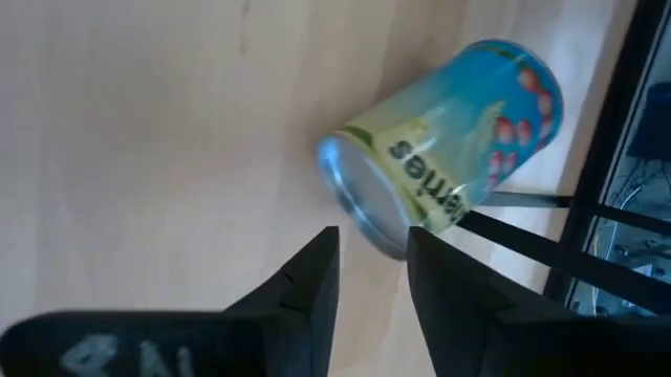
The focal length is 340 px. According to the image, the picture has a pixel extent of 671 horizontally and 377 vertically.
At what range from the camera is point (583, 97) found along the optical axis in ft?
0.91

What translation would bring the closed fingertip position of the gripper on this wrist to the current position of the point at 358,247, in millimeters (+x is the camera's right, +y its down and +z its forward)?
(3, 18, 92)

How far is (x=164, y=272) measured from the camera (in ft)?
0.49

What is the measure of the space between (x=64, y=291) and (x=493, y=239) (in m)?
0.18

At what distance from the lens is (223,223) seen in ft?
0.52

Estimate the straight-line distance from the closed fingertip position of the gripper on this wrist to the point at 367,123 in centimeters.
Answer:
4.5

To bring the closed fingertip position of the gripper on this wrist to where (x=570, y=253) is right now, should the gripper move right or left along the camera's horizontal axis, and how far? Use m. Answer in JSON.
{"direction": "right", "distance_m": 0.081}

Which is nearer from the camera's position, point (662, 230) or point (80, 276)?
point (80, 276)

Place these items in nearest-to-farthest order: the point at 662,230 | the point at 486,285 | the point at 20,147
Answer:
the point at 486,285 < the point at 20,147 < the point at 662,230

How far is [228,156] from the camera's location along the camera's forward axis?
151 mm

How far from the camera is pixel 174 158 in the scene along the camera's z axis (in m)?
0.14

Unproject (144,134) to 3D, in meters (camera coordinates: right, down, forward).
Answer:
(-0.076, -0.020, 0.132)

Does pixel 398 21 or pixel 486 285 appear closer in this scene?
pixel 486 285

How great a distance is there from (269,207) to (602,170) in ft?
0.98

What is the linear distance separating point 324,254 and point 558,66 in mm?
261

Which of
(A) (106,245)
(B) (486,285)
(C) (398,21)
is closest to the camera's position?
(B) (486,285)

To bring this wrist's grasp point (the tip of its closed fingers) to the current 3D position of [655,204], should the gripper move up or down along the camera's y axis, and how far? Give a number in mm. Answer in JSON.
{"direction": "down", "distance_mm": 107}

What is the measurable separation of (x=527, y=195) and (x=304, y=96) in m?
0.21

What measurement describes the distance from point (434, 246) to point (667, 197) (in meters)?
3.02

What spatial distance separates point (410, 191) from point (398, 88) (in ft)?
0.29

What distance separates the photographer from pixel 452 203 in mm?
124

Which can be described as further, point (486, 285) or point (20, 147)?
point (20, 147)

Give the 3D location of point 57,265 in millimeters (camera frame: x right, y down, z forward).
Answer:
(-108, 31, 129)

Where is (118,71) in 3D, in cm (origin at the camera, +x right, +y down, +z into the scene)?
(-8.0, -4.2, 12.3)

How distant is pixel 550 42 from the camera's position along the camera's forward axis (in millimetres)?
239

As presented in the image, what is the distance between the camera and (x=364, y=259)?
206 millimetres

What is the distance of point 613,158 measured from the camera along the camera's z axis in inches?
11.54
